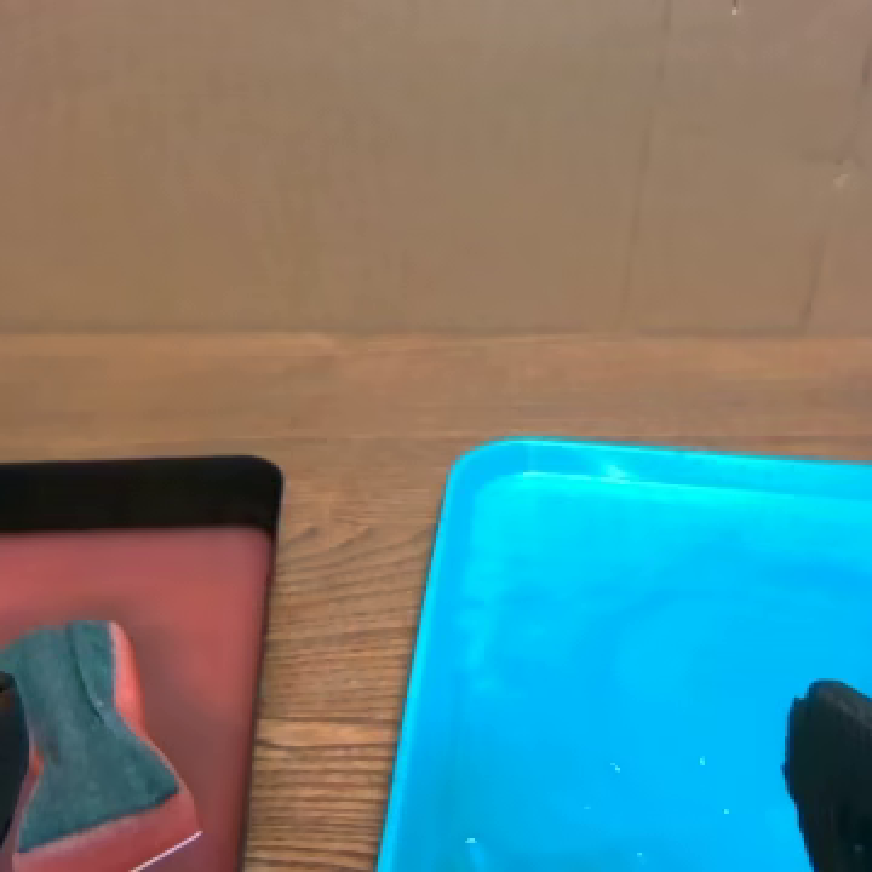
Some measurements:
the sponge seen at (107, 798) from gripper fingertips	7.1 inches.
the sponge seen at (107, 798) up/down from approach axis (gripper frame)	Down: 5.0 inches.
